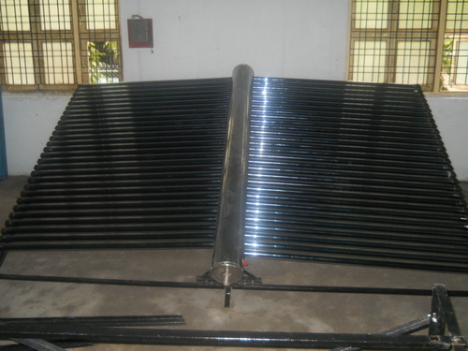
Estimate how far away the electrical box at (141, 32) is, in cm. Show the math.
Endpoints: (140, 17), (140, 47)
Physical size ≈ 38.6 cm
Size in the image = 47 - 17 = 30 px
Focal length ≈ 500 px
Distance = focal length · physical size / size in the image = 500 · 38.6 / 30 = 643.3 cm
